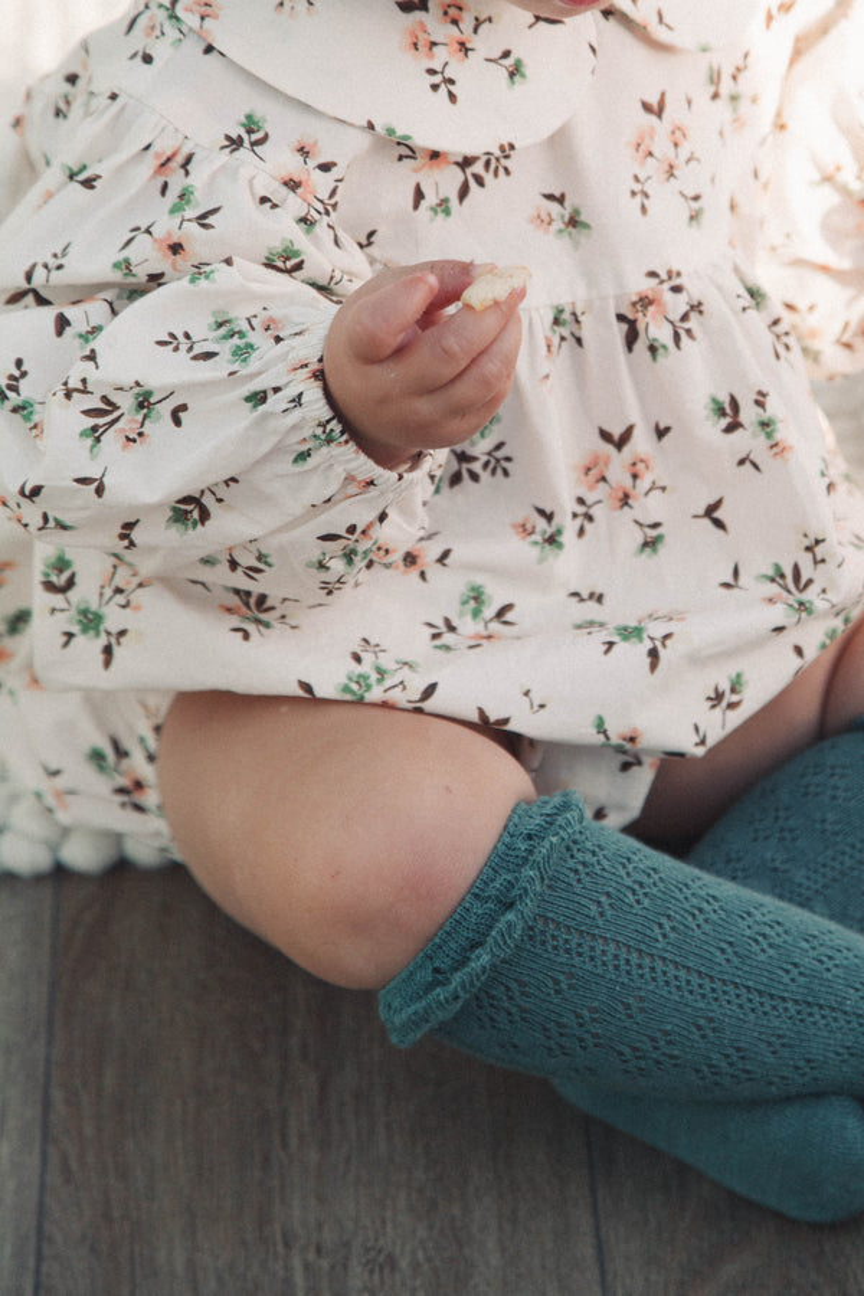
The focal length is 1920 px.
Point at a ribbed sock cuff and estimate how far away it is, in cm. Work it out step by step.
Position in the image: (480, 922)
Edges: (393, 1040), (572, 792)
Size in the image = sqrt((572 - 393)**2 + (1040 - 792)**2) = 306 px
Actual size ~ 8.3 cm
Distance = focal length * actual size / size in the image = 1920 * 8.3 / 306 = 52.1 cm
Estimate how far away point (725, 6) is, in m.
0.587
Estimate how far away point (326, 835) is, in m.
0.529
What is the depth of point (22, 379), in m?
0.530
